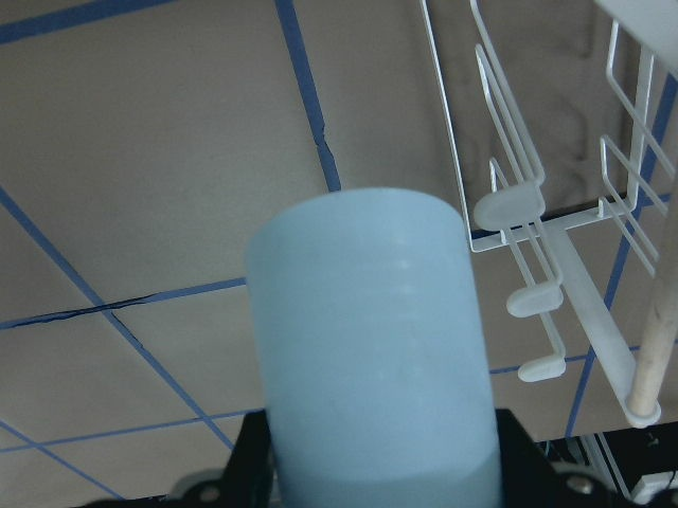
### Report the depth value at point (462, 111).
The estimated depth of point (462, 111) from the camera is 0.334 m.

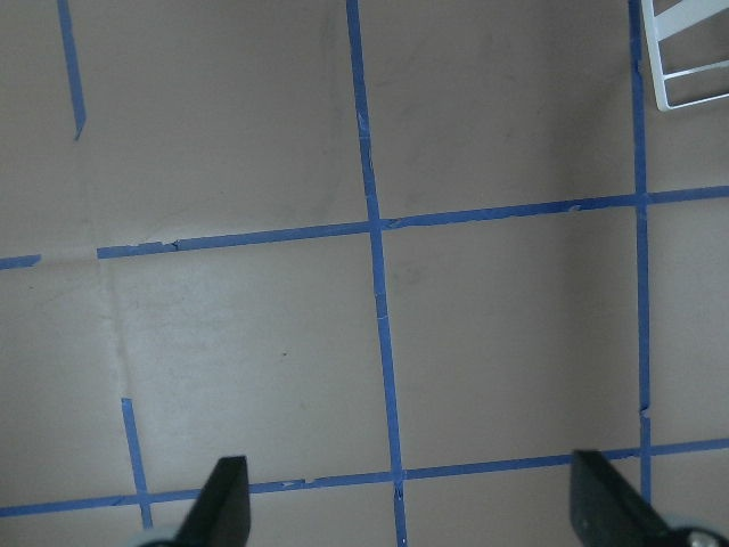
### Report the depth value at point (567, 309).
The estimated depth of point (567, 309) from the camera is 0.484 m.

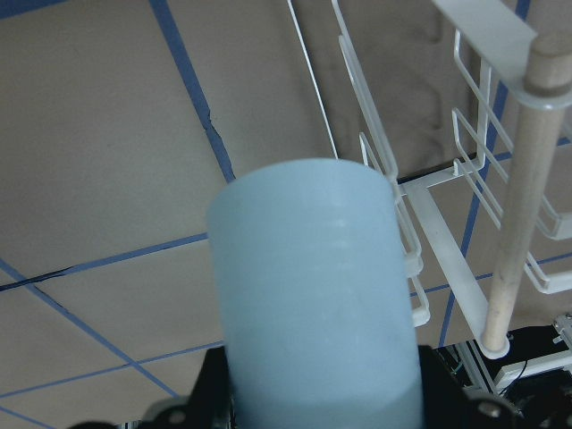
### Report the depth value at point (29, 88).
The estimated depth of point (29, 88) from the camera is 0.276 m.

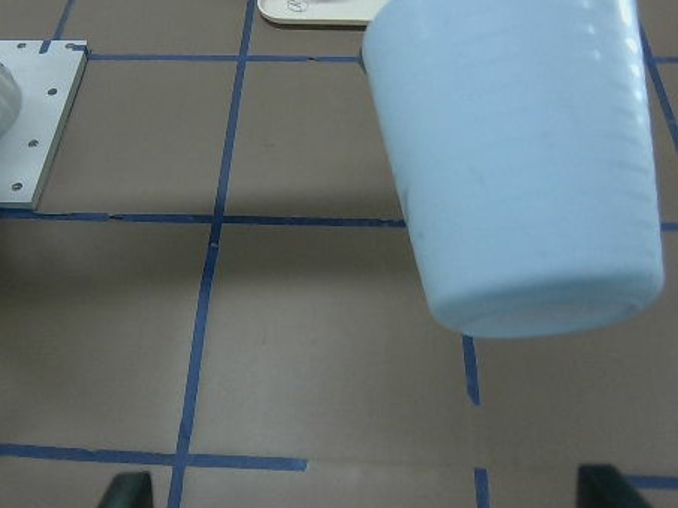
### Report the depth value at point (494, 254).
The estimated depth of point (494, 254) from the camera is 0.161 m.

